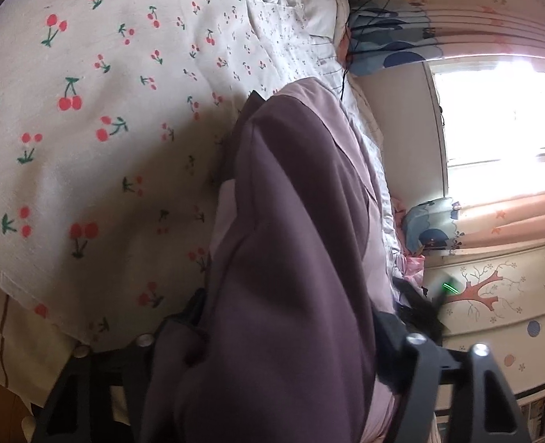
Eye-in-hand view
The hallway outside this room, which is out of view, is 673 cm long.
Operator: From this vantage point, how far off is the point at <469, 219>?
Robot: about 1.21 metres
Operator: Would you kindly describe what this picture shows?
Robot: A dark purple piece of fabric lies bunched up on a pale cover printed with red cherries, with black gripper parts at the bottom edge and a bright curtained window beside a wall decorated with a tree.
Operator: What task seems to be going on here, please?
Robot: Handling or folding a piece of clothing
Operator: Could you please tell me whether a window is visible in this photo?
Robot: Yes, there is a bright window on the right side.
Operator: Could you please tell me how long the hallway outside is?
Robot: 673 cm
